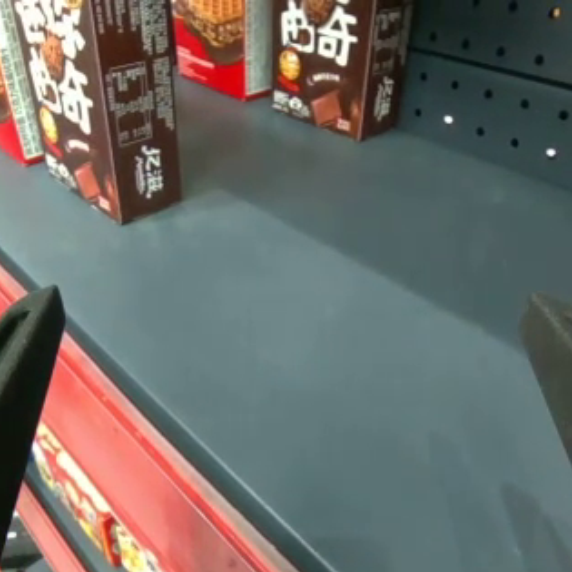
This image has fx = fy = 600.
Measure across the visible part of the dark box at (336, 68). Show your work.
Real span ≈ 11.1 cm
Edge pixels: (277, 67), (402, 70)
Span in the image = sqrt((402 - 277)^2 + (70 - 67)^2) = 125 px
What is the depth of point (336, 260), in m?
0.342
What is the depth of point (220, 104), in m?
0.515
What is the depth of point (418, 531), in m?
0.217
